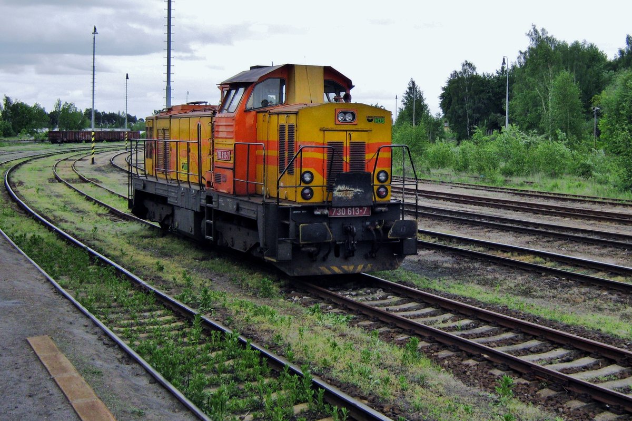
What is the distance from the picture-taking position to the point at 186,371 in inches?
244

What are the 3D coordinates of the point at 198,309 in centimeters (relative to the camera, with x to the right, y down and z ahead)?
(-165, 138, 851)

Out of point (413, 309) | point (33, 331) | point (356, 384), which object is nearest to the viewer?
point (356, 384)

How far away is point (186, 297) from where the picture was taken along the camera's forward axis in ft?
29.2

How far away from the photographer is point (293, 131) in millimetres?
9594

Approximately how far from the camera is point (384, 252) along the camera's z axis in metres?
10.1

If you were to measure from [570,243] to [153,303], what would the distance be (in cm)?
940

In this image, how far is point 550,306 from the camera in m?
8.85

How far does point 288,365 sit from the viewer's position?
19.4 ft

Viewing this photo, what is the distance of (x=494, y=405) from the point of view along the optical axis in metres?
5.53

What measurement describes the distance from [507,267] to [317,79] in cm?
489

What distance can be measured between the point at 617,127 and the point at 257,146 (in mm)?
17071

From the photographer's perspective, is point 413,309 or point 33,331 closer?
point 33,331

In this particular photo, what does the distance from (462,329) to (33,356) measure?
5010 millimetres

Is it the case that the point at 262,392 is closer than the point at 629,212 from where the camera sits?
Yes

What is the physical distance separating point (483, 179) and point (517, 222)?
14.0 m

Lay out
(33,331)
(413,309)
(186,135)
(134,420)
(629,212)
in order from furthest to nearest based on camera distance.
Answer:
1. (629,212)
2. (186,135)
3. (413,309)
4. (33,331)
5. (134,420)

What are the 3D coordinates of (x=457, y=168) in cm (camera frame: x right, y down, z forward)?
(777, -228, 3331)

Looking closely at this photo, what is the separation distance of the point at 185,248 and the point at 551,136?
42.9 metres

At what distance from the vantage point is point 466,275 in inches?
422

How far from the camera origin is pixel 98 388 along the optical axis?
219 inches

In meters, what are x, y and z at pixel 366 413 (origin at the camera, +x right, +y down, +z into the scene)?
(0.43, 1.72, 5.14)

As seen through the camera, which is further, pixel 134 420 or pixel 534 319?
pixel 534 319
